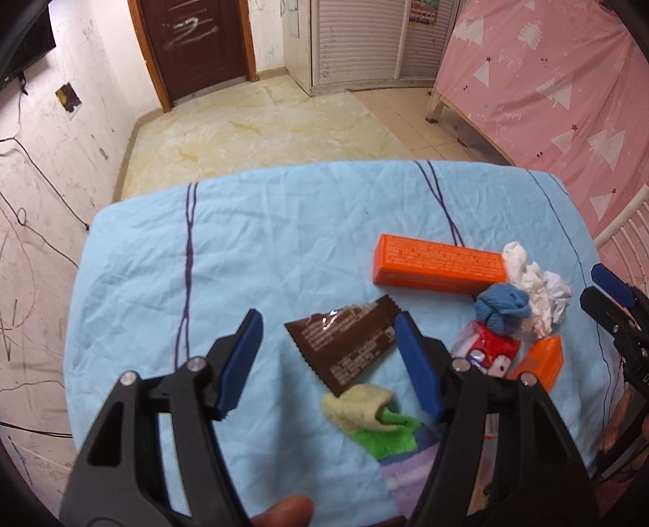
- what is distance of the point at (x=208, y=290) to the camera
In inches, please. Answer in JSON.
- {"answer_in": 5.9}
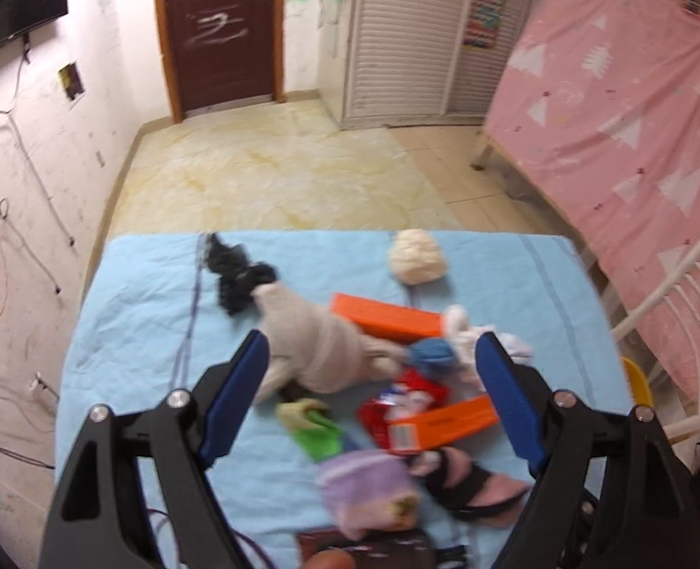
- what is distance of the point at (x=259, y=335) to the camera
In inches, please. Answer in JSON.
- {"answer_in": 4.2}
